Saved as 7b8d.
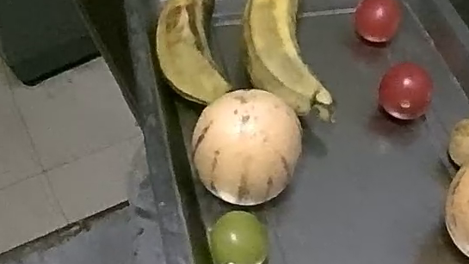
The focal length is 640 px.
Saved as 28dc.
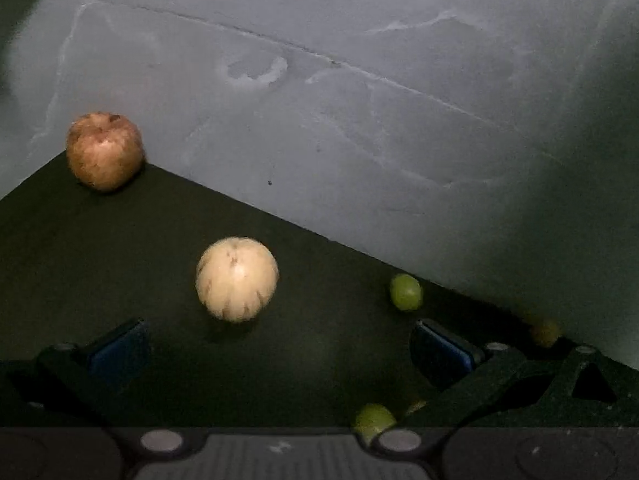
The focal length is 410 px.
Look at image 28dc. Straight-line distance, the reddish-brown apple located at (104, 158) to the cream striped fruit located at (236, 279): 14.2 centimetres.
